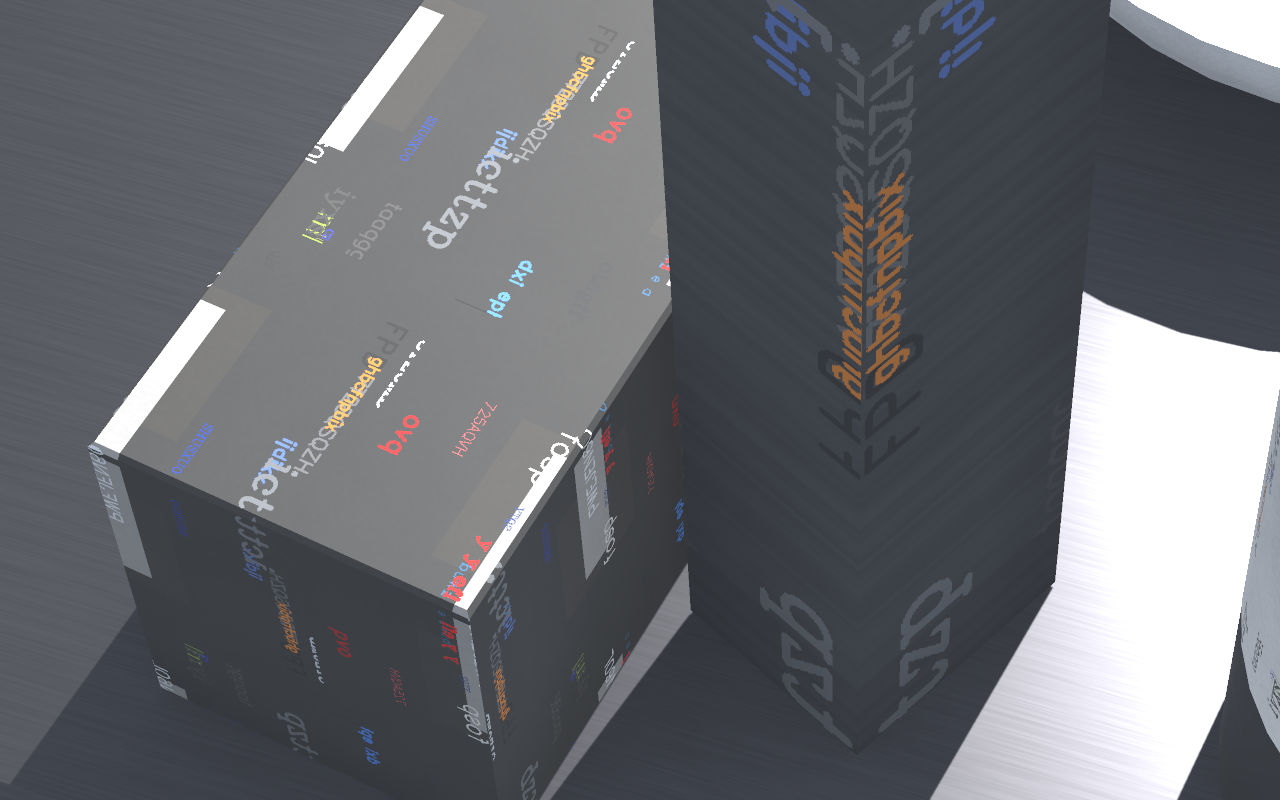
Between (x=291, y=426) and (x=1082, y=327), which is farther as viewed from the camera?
(x=1082, y=327)

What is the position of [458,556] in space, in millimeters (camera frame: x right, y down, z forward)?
(-26, 22, 513)

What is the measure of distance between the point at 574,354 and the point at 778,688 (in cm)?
7.9

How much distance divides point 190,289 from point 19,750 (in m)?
0.094

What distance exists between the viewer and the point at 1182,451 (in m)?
0.604

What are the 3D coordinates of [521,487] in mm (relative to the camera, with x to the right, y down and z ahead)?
(-17, 13, 520)

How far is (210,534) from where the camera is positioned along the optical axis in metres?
0.530

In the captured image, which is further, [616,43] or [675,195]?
[616,43]

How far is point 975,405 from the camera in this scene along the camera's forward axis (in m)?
0.521

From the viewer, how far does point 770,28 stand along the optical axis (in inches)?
17.54

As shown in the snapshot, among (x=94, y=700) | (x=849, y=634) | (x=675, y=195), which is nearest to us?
(x=675, y=195)

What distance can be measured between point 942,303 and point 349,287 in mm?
99

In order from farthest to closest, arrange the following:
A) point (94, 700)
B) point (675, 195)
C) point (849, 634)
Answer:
point (94, 700) → point (849, 634) → point (675, 195)

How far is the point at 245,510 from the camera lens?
0.519 metres

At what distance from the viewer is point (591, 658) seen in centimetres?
56.7

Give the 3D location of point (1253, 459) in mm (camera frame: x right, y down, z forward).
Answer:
(103, 10, 602)

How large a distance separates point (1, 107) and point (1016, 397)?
0.724ft

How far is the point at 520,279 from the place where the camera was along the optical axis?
54.1cm

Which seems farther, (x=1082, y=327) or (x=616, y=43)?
(x=1082, y=327)

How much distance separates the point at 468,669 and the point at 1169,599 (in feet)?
0.425

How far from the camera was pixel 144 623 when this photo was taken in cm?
56.8

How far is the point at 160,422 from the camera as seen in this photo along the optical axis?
52.9cm

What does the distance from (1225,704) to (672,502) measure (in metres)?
0.092
